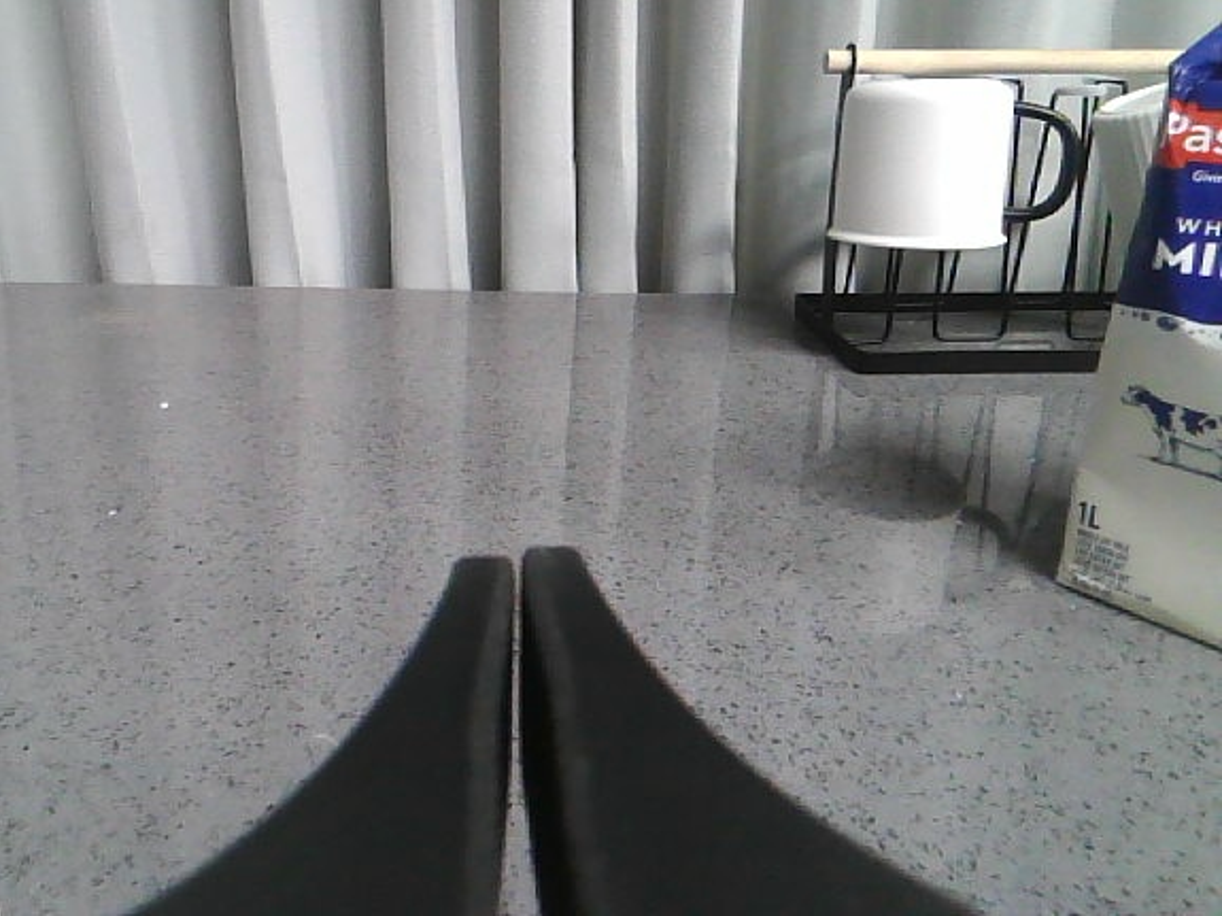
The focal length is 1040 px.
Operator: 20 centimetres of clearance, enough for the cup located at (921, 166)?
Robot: Yes
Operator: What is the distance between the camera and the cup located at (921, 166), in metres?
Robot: It's roughly 0.556 metres from the lens.
